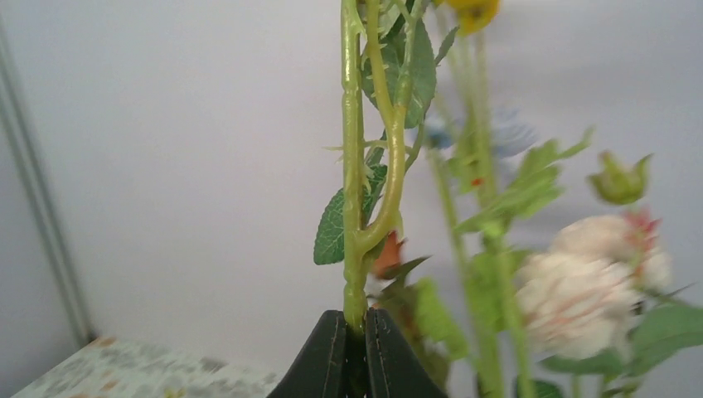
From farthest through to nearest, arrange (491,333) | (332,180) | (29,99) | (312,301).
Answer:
(29,99) > (312,301) > (332,180) > (491,333)

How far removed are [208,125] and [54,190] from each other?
1.300 ft

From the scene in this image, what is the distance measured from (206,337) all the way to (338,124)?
49.2cm

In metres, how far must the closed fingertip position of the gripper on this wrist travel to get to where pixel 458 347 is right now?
0.151

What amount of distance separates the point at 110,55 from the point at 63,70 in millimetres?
109

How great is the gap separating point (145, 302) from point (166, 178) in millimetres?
283

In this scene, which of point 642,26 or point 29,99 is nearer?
point 642,26

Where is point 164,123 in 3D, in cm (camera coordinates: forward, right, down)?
(54.5, -29.1, -12.1)

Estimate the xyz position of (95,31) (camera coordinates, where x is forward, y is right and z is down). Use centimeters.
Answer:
(52.7, -38.6, -25.6)

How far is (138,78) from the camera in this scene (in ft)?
1.746

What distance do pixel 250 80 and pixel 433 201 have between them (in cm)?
29.2

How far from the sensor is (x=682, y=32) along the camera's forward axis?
331mm

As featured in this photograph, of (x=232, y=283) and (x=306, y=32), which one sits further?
(x=232, y=283)

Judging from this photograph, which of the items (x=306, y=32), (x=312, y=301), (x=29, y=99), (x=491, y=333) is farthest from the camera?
(x=29, y=99)

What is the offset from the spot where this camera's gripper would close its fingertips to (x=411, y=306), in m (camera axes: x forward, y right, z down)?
(0.142, 0.037, 0.036)

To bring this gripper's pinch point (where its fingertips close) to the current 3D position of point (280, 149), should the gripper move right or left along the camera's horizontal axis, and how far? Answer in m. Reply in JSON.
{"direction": "left", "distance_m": 0.103}

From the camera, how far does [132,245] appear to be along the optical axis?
0.654 metres

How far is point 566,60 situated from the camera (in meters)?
0.365

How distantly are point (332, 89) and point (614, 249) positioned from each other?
343 mm

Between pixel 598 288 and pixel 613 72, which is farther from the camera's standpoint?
pixel 613 72

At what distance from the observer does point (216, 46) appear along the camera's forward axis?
0.478m

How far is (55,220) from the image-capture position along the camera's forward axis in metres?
0.685

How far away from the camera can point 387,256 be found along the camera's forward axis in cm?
24.5

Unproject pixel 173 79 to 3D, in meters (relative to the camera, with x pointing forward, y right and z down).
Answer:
(0.514, -0.261, -0.179)

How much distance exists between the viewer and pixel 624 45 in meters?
0.346

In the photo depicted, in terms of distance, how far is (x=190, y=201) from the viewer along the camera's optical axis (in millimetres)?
579

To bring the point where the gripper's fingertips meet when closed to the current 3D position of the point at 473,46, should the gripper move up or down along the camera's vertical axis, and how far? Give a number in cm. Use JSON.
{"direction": "up", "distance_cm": 20.4}
